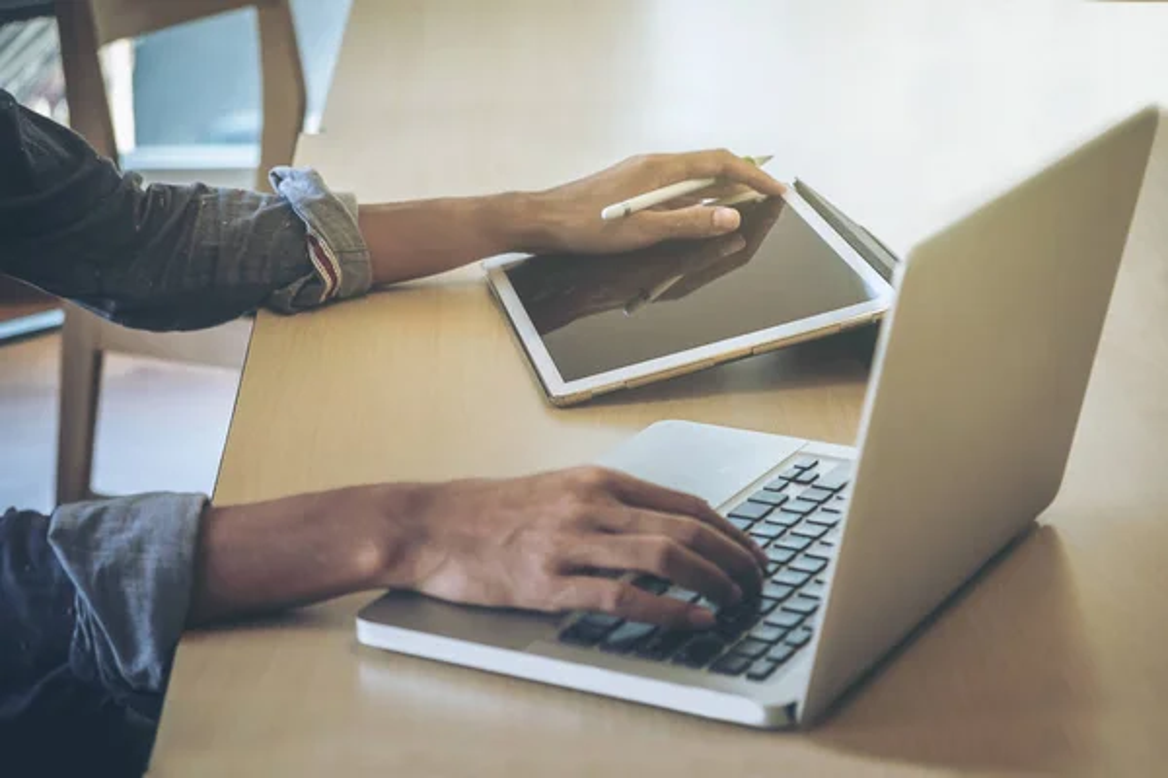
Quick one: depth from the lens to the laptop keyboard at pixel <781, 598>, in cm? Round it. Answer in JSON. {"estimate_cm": 100}
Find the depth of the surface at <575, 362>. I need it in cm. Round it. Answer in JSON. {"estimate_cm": 125}
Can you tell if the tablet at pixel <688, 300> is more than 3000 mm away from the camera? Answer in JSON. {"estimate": false}
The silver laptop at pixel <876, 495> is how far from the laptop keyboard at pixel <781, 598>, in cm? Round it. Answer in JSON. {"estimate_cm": 11}
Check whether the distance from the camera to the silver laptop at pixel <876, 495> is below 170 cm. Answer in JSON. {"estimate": true}
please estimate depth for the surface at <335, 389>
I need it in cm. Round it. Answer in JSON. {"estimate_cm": 124}
